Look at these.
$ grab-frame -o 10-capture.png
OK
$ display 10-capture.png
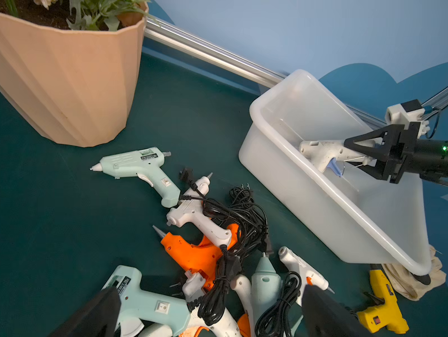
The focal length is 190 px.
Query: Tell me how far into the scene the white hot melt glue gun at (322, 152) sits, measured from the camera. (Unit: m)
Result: 0.399 metres.
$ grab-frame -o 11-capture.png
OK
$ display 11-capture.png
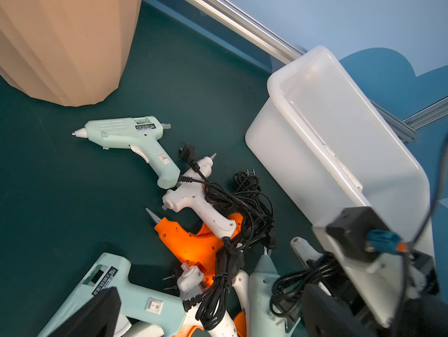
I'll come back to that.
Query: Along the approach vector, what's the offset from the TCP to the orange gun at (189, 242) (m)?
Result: 0.117 metres.
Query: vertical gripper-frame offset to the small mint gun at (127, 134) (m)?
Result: Up: 0.029 metres.
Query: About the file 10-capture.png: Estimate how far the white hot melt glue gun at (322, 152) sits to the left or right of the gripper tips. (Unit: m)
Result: Right: 0.234 metres.
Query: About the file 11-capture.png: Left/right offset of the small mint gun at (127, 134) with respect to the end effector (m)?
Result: Left: 0.111 metres.
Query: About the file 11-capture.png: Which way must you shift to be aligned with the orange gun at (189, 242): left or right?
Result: Left.
